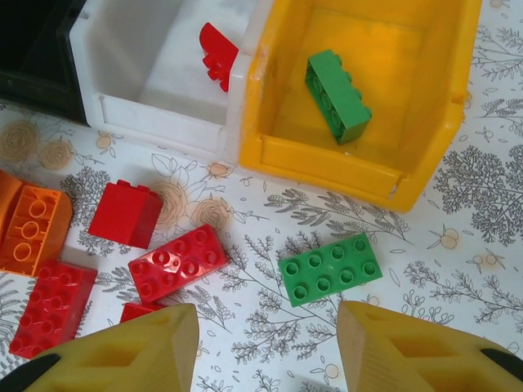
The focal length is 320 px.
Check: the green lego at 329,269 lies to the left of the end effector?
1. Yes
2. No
2
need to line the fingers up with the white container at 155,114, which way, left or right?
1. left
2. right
1
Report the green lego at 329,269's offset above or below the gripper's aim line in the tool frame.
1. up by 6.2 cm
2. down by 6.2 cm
2
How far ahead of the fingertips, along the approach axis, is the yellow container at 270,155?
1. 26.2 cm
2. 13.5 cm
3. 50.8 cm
2
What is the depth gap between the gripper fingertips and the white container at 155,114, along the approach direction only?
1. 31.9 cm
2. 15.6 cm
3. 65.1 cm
2
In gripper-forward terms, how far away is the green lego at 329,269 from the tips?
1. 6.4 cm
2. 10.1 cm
2
